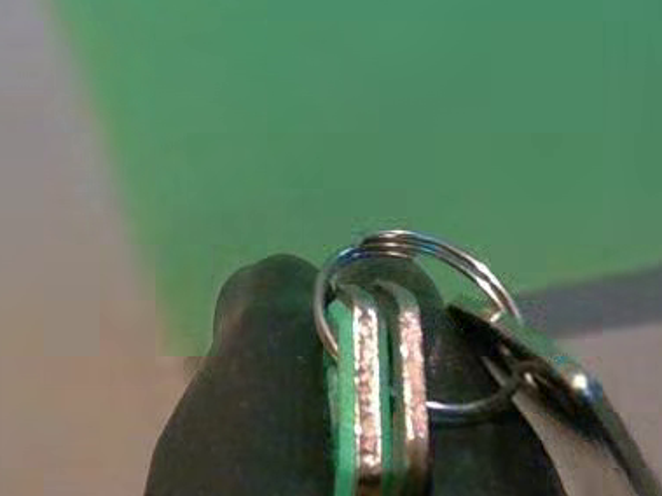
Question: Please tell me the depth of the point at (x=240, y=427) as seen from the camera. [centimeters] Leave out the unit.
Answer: 6.3

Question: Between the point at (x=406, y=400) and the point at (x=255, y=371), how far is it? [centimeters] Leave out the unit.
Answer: 1.4

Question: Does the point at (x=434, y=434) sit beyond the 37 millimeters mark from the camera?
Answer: Yes

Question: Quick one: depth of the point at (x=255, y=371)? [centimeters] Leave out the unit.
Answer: 6.7

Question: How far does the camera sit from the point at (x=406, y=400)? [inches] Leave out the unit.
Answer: 2.4

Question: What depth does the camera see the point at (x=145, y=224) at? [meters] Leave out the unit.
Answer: 0.224

